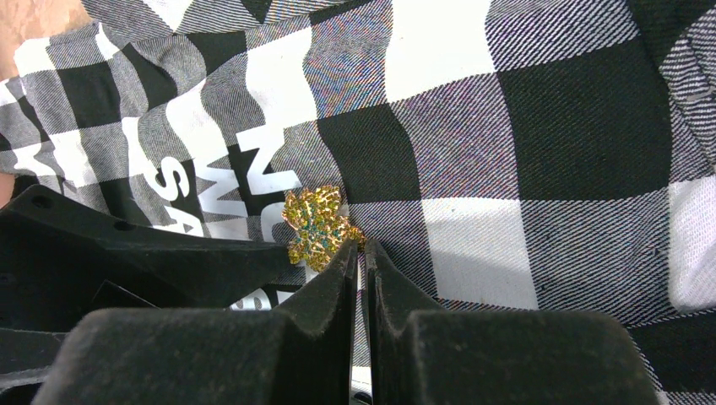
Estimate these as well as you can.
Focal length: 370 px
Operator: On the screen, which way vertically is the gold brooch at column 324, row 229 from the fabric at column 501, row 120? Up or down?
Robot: Down
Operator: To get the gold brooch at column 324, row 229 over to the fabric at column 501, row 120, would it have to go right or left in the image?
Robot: Right
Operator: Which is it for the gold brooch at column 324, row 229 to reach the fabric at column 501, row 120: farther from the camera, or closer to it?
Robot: Closer
